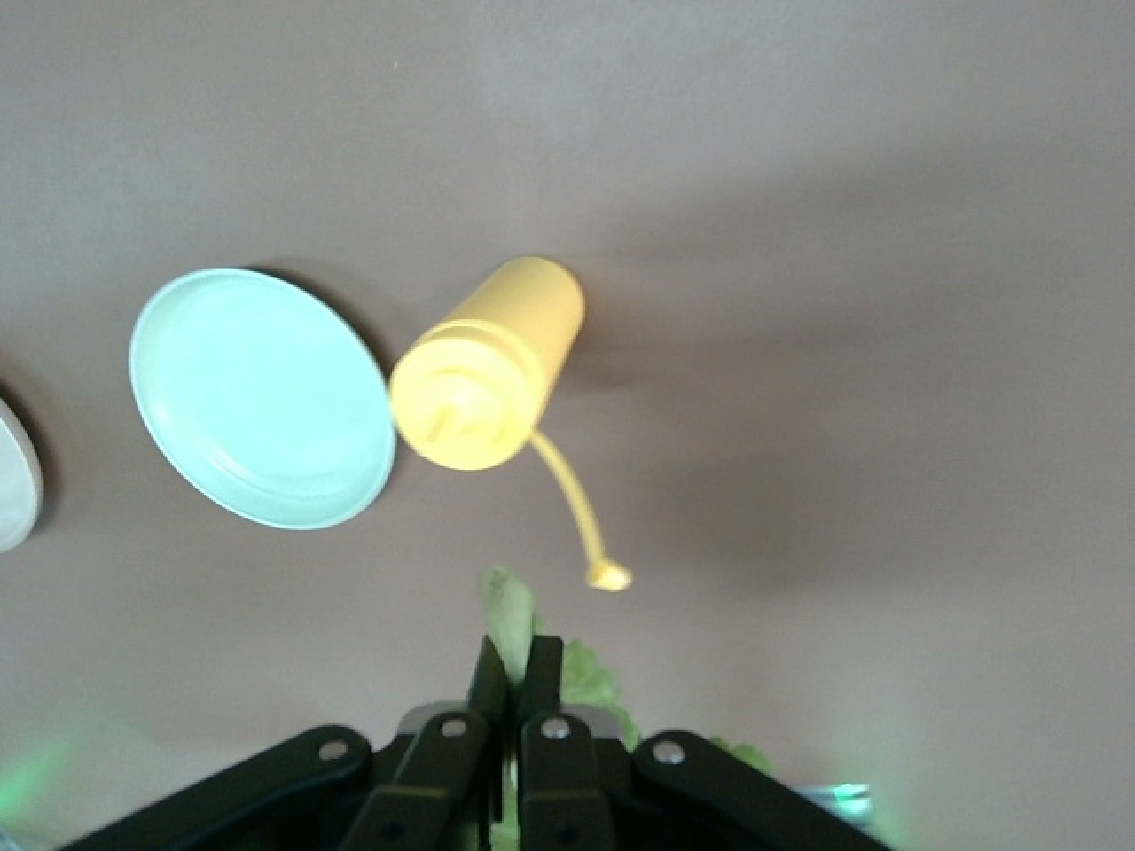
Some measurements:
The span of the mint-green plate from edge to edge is 20 cm.
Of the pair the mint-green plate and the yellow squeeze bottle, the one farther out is the mint-green plate.
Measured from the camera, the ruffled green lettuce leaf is 16 cm away.
